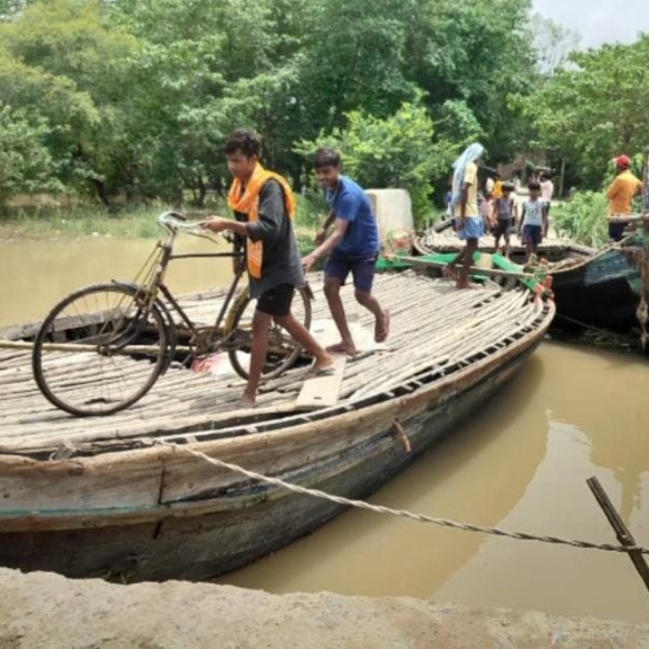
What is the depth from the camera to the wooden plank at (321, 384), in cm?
365.8
